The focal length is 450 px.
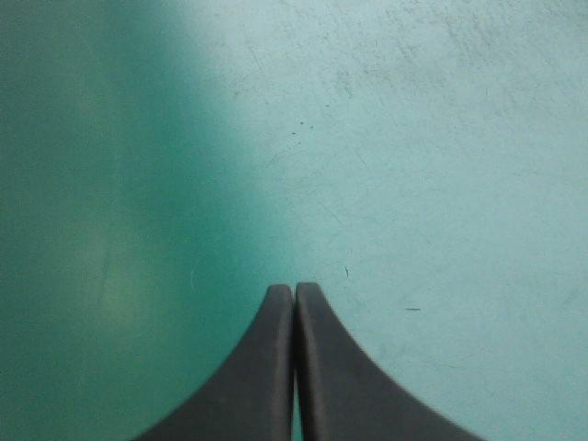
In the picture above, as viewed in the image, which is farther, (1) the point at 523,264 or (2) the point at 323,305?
(1) the point at 523,264

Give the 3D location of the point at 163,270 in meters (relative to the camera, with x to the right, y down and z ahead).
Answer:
(-0.096, 0.055, 0.346)

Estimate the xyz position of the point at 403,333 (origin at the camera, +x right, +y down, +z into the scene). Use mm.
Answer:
(73, 88, 294)

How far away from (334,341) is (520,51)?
16.03 inches

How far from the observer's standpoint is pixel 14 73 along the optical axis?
50.5 centimetres

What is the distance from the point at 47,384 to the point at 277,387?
0.307 metres

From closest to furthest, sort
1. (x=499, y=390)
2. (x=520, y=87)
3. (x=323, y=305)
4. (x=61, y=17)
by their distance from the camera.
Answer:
(x=323, y=305) → (x=499, y=390) → (x=520, y=87) → (x=61, y=17)

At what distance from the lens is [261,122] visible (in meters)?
0.410

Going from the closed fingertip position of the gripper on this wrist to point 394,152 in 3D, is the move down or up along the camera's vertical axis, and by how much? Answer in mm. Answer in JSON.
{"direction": "up", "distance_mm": 69}

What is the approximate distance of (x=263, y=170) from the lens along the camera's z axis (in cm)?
38.1

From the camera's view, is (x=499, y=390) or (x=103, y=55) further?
(x=103, y=55)

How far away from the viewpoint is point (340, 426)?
0.060m

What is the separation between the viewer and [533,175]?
34.0 cm

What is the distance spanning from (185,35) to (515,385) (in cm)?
44.0

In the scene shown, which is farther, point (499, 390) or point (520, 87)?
point (520, 87)

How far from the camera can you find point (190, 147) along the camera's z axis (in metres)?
0.408

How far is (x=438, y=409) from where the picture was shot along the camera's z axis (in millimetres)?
269

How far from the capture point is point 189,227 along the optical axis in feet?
1.190

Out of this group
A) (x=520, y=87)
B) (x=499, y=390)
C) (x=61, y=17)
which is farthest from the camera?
(x=61, y=17)

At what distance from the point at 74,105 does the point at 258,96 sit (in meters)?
0.190

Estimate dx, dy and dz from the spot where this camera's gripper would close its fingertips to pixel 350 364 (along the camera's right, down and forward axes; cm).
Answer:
(0.9, -0.3, -4.1)

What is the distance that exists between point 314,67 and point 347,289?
226 mm

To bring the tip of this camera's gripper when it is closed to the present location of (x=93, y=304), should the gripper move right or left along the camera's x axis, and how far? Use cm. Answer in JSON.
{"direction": "left", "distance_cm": 14.8}

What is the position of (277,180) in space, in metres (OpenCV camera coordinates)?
(-0.010, -0.014, 0.373)

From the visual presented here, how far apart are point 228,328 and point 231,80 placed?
245 millimetres

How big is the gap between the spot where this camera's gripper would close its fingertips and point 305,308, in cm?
2.1

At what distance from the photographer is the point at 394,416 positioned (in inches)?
2.48
